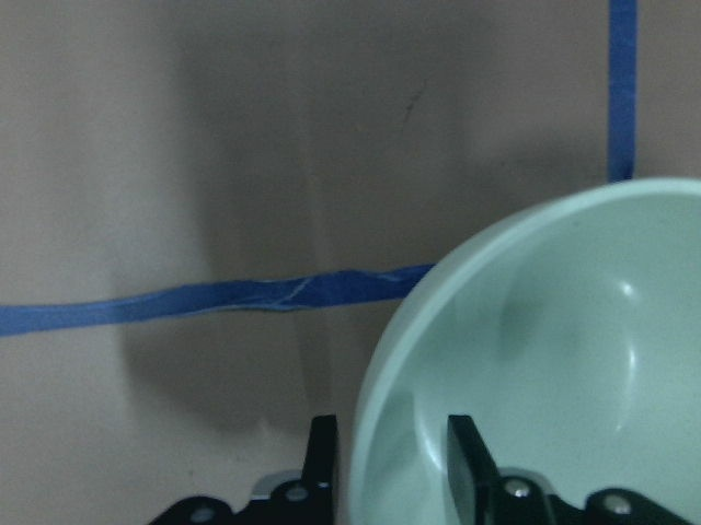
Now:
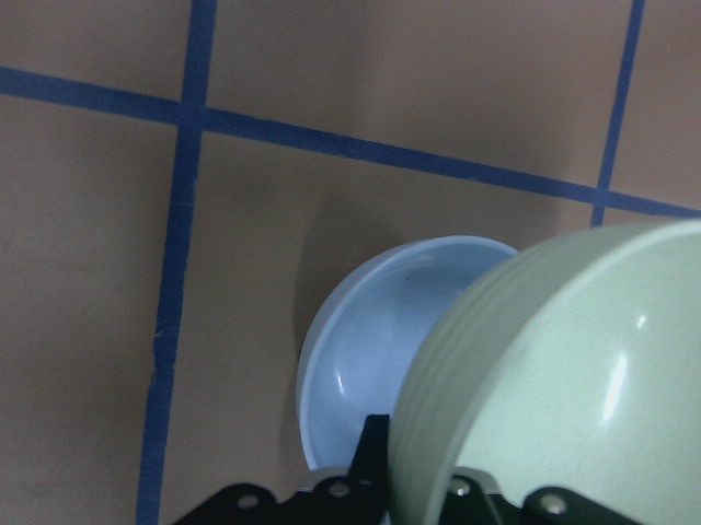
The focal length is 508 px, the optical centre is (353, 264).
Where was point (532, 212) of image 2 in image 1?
out of view
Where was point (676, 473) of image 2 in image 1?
out of view
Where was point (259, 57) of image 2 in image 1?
out of view
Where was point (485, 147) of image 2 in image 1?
out of view
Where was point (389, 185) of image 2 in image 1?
out of view
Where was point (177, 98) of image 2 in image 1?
out of view
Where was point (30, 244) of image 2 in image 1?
out of view
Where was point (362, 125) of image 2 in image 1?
out of view
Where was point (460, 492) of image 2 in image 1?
on the gripper
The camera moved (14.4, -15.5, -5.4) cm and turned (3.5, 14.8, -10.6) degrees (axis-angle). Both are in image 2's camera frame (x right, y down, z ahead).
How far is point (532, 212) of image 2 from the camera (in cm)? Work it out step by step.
In image 1: out of view, so can't triangulate
Estimated depth ≈ 29.0 cm
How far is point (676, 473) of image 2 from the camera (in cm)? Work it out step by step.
In image 1: out of view, so can't triangulate
Estimated depth ≈ 16.7 cm
